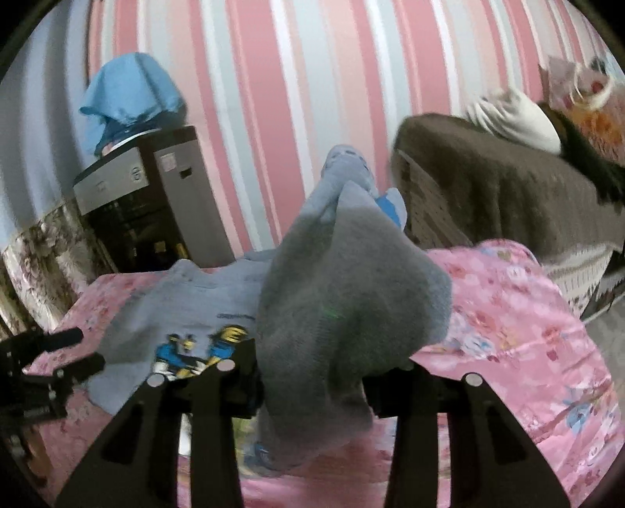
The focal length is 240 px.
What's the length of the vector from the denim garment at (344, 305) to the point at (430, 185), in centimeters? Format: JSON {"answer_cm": 54}
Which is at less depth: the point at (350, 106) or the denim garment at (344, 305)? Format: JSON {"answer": "denim garment at (344, 305)"}
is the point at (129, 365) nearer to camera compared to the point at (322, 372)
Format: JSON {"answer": false}
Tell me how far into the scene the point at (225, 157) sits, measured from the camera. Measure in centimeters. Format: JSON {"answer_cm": 73}
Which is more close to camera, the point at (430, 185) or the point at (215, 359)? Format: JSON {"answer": "point at (215, 359)"}
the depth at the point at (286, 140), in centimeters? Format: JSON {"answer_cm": 69}
